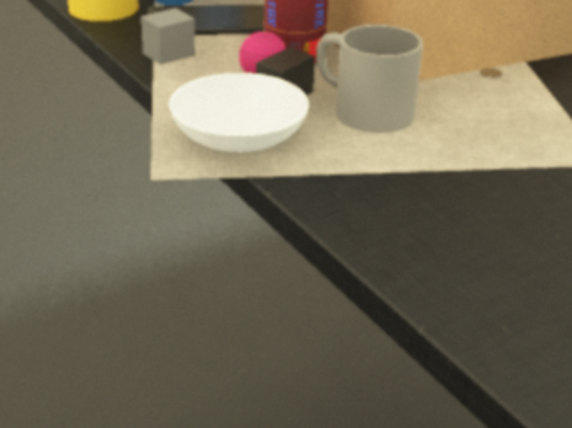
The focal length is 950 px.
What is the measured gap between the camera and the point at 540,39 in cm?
100.8

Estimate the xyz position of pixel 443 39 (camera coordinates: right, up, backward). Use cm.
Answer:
(15.7, 17.5, -95.4)

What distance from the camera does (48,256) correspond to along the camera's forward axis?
203.2 cm

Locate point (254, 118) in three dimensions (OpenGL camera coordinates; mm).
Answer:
(-29, 90, -881)

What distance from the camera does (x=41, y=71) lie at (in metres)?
2.823

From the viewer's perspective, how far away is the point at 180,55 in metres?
0.996

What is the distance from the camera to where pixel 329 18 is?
1.038 metres

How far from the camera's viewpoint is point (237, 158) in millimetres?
824

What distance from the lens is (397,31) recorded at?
886 millimetres

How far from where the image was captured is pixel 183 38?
0.988 metres

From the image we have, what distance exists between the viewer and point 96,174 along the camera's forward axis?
2325mm
